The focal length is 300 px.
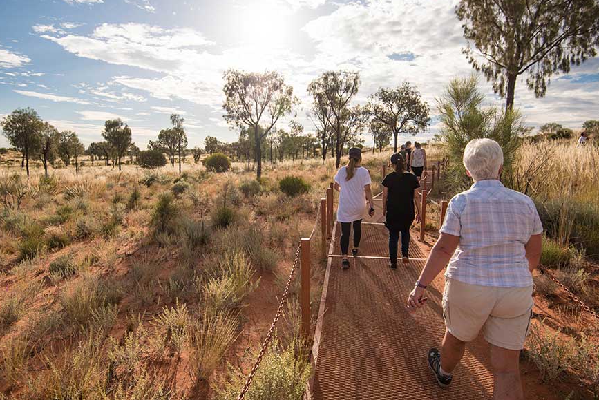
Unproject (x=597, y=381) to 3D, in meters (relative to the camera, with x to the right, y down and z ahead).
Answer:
(2.85, 1.74, 2.98)

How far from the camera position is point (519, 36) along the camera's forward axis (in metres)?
13.9

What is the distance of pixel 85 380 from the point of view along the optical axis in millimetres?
3002

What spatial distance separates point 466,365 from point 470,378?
0.22 metres

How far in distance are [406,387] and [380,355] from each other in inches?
19.5

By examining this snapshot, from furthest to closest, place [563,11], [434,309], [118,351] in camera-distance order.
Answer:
[563,11] → [434,309] → [118,351]

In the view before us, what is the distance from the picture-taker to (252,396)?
2621 millimetres

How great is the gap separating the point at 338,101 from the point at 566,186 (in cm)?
2697

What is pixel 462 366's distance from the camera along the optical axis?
3.38 metres

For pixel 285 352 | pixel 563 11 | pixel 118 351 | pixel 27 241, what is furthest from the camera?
pixel 563 11

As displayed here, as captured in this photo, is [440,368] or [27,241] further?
[27,241]

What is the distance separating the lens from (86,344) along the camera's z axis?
338 centimetres

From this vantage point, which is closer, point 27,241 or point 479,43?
point 27,241

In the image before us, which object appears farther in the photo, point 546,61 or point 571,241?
point 546,61

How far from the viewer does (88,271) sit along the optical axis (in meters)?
6.05

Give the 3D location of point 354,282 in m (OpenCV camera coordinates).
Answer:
(0.94, 1.43, 5.29)

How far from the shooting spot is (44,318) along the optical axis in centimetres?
426

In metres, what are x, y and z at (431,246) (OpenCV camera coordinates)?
(3.06, 1.07, 7.11)

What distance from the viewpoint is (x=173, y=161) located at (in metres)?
53.5

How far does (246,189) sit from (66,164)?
52341 mm

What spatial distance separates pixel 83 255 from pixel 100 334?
4198 mm

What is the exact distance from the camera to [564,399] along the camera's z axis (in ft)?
9.45

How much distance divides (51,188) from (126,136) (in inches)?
1388
